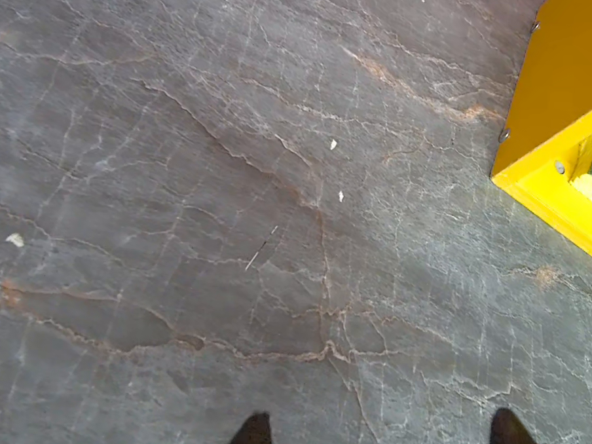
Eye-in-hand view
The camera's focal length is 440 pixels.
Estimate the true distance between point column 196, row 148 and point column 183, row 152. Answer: 6 millimeters.
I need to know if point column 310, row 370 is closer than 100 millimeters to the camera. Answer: No.
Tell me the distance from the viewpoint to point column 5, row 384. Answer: 179 millimeters.
